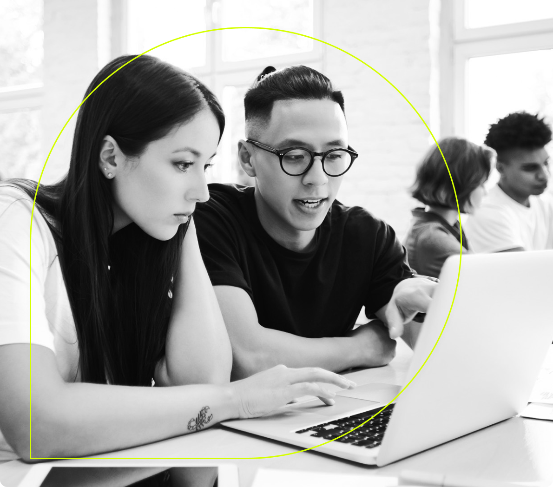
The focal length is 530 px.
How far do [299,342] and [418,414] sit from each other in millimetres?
213

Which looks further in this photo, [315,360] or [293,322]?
[293,322]

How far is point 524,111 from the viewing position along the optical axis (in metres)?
1.39

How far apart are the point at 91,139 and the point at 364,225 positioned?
0.37 meters

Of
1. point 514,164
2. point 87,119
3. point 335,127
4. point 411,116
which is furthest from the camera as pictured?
point 514,164

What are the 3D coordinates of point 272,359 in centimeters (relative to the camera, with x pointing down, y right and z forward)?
(10, 0, 47)

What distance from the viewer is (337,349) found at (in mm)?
520

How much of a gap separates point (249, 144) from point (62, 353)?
0.25 meters

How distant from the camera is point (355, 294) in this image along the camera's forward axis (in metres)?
0.63

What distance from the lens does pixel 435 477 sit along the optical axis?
28cm

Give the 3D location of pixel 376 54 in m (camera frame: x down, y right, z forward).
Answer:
(-0.54, 0.29, 1.51)

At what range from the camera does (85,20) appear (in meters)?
2.17

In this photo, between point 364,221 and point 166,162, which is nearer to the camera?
point 166,162

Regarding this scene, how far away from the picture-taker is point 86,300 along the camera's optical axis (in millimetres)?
370

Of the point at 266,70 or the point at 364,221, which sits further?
the point at 364,221

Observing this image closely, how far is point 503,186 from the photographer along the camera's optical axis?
1326mm

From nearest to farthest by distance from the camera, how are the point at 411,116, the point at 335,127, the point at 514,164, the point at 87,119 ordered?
the point at 87,119
the point at 335,127
the point at 411,116
the point at 514,164

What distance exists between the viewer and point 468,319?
0.28 metres

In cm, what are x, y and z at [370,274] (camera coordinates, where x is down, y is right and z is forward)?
(4, 11, 64)

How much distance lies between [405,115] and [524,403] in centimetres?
30

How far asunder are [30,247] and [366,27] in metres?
1.28

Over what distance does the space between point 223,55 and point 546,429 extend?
16.0 inches

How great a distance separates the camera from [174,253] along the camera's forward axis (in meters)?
0.44
